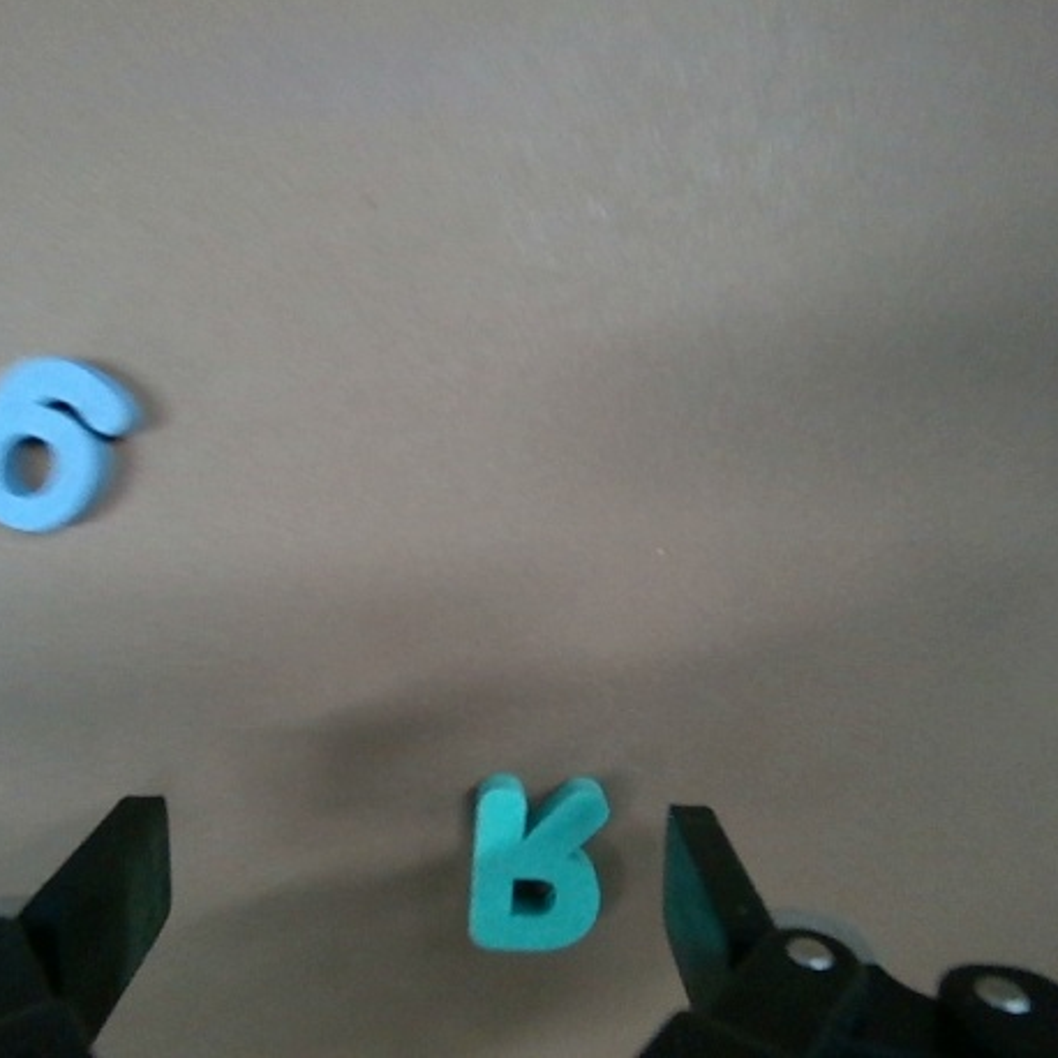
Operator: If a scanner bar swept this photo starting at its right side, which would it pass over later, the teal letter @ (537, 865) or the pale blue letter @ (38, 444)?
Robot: the pale blue letter
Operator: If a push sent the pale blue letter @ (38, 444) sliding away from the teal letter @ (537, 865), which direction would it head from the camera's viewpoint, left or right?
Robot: left
